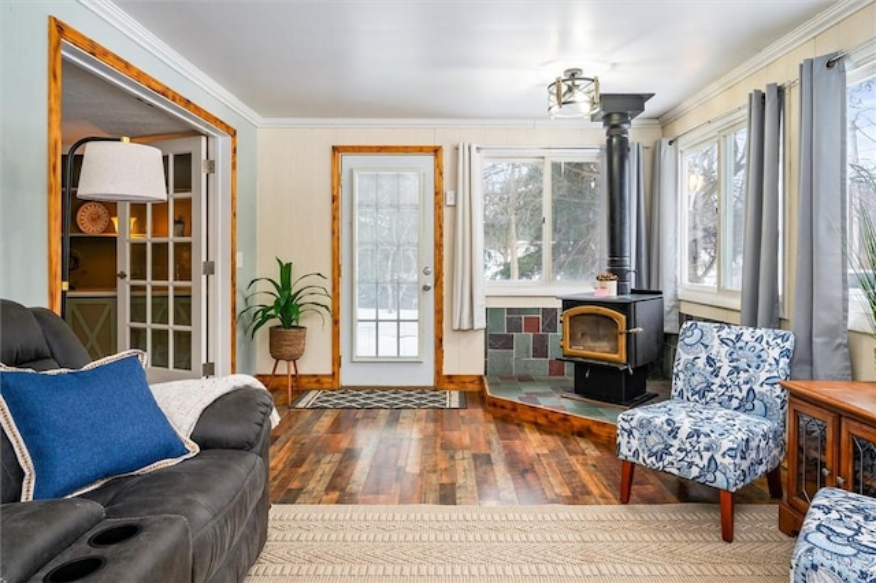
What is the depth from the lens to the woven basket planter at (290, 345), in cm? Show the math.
Edges: (268, 343), (306, 343)
Actual size across the view ≈ 30.0 cm
Apparent size = 306 - 268 = 38 px
Focal length ≈ 570 px
Depth = focal length * actual size / apparent size = 570 * 30.0 / 38 = 450.0 cm
